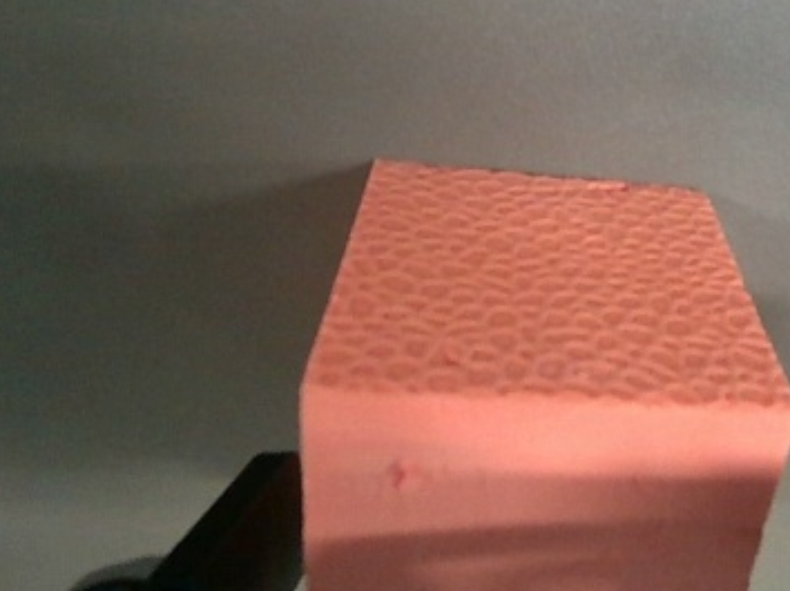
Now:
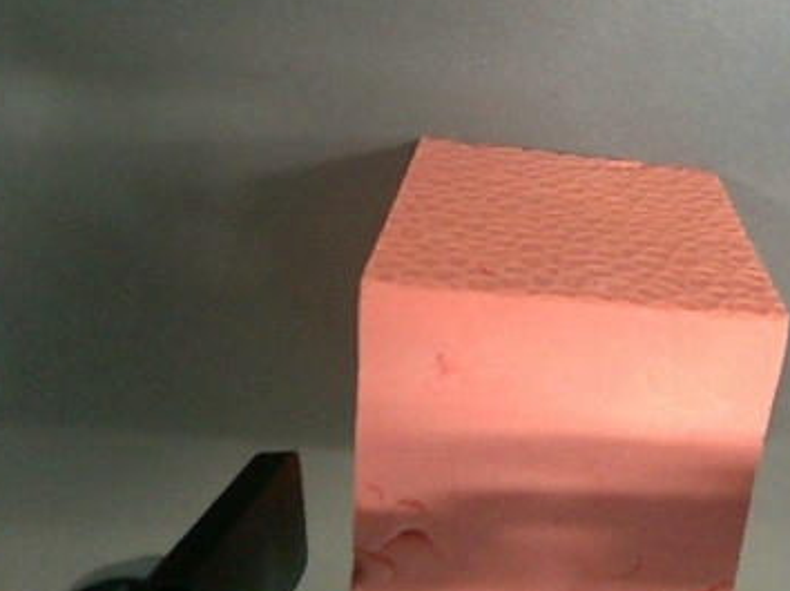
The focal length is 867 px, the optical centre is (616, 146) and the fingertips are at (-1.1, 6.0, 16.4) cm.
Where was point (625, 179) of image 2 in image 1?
[606, 208]
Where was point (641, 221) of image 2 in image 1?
[626, 271]
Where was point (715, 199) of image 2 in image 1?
[707, 233]
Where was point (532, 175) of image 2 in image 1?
[501, 208]
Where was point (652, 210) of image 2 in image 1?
[638, 253]
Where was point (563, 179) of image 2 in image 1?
[536, 213]
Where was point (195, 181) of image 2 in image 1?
[123, 213]
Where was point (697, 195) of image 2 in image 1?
[687, 227]
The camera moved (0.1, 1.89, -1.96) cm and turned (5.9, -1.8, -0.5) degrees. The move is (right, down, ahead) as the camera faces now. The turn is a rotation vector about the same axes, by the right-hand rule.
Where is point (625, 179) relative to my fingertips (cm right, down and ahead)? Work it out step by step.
Same point in image 1: (606, 208)
Lens distortion: small
With the camera's turn undone = (606, 208) rotated by (-5.9, 1.8, 0.5) degrees = (632, 299)
Disparity in y = 299 - 179 = 120 px
Pixels from centre = 299 - 146 = 153 px
Depth = (focal length * move down - pixels from centre * move ahead) / disparity = (867 * 1.89 - 153 * (-1.96)) / 120 = (1638.63 - (-299.88)) / 120 = 1938.51 / 120 = 16.2 cm
Right of the camera = (x - centre x) * depth / focal length = (625 - 616) * 16.2 / 867 = 0.2 cm
Down from the camera = (y - centre y) * depth / focal length = (179 - 146) * 16.2 / 867 = 0.6 cm
From the fingertips = (right, down, depth) - fingertips = (0.2, 0.6, 16.2) - (-1.1, 6.0, 16.4) = (1.3, -5.4, -0.2) cm
Between the fingers? no
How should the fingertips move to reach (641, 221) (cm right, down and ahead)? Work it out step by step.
Same point in image 1: (626, 271)
Lens distortion: small
With the camera's turn undone = (626, 271) rotated by (-5.9, 1.8, 0.5) degrees = (652, 364)
Disparity in y = 364 - 221 = 143 px
Pixels from centre = 364 - 146 = 218 px
Depth = (focal length * move down - pixels from centre * move ahead) / disparity = (867 * 1.89 - 218 * (-1.96)) / 143 = (1638.63 - (-427.28)) / 143 = 2065.91 / 143 = 14.4 cm
Right of the camera = (x - centre x) * depth / focal length = (641 - 616) * 14.4 / 867 = 0.4 cm
Down from the camera = (y - centre y) * depth / focal length = (221 - 146) * 14.4 / 867 = 1.2 cm
From the fingertips = (right, down, depth) - fingertips = (0.4, 1.2, 14.4) - (-1.1, 6.0, 16.4) = (1.5, -4.8, -2.0) cm
Between the fingers? no
